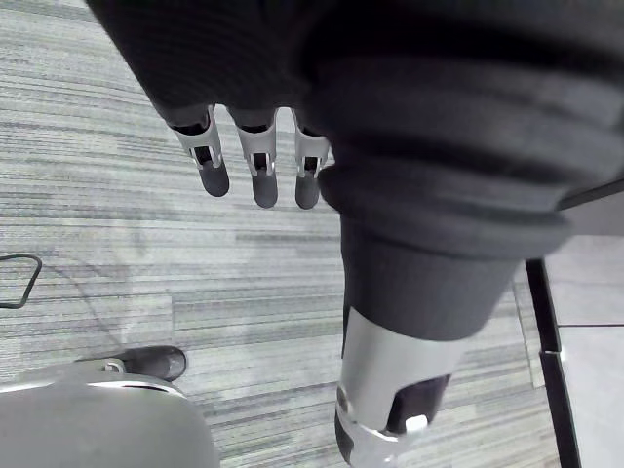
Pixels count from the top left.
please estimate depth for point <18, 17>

Approximately 57.8 cm.

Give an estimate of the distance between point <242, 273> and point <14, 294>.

Approximately 37.4 cm.

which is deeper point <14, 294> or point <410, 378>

Point <14, 294>.

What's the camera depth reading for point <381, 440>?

Approximately 8.2 cm.

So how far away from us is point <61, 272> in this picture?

Approximately 51.9 cm.

